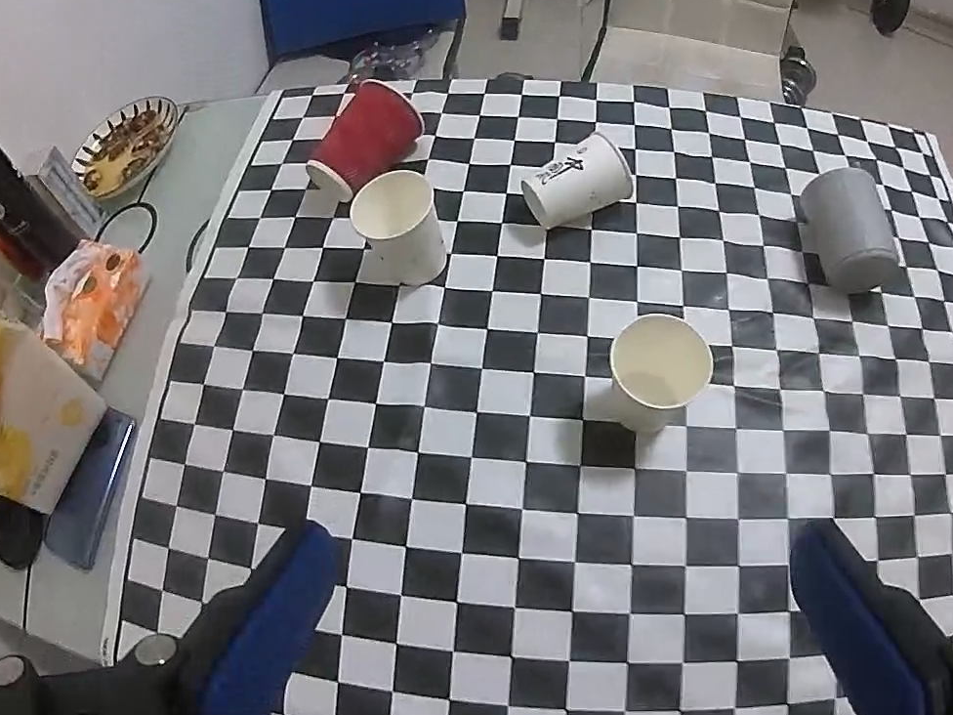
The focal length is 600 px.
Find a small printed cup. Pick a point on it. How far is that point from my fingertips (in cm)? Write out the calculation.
Where the fingertips would meet: at (554, 504), depth ~ 13.1 cm
Small printed cup: at (591, 177), depth ~ 59.1 cm
Ahead = object depth - fingertip depth = 59.1 - 13.1 = 46.0 cm
Right of the fingertips ~ 3.7 cm
Down from the fingertips ~ -20.8 cm
Total distance = sqrt(ahead**2 + right**2 + down**2) = sqrt(46.0**2 + 3.7**2 + (-20.8)**2) = 50.6 cm
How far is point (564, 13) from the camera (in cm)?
235.6
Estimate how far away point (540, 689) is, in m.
0.416
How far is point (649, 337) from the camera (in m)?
0.514
